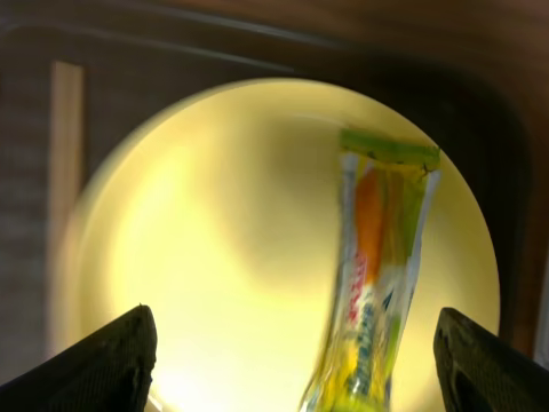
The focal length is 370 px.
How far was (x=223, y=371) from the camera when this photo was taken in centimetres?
17.5

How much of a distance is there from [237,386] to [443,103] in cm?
17.4

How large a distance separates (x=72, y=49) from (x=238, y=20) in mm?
85

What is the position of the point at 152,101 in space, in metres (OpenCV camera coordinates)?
(-0.061, -0.052, 0.188)

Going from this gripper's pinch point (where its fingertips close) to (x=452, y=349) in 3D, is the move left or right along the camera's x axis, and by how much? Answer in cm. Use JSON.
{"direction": "right", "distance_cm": 4.1}

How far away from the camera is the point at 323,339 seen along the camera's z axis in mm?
176

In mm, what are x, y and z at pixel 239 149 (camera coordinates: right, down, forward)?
(-16, -27, 178)

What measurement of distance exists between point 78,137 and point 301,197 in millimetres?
114

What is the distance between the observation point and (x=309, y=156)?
0.589ft

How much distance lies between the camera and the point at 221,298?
17.8 centimetres

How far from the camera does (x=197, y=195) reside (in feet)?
0.59

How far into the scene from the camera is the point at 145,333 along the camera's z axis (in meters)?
0.10

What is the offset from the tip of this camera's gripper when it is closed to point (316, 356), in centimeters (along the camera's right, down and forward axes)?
(1.6, 3.7, 8.1)

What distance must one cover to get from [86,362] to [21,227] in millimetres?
139

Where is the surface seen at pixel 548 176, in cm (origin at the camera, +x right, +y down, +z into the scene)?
(14.4, -1.5, 18.7)

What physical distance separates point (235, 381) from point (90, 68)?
0.555 ft

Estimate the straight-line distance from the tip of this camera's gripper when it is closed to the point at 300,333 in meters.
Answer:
0.09

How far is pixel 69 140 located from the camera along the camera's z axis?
0.19m

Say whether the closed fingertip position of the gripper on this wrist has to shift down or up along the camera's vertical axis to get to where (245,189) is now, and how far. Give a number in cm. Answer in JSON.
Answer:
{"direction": "up", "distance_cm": 4.2}

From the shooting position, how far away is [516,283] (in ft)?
0.59

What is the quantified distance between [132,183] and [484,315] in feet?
0.56

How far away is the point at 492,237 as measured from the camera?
18.3cm
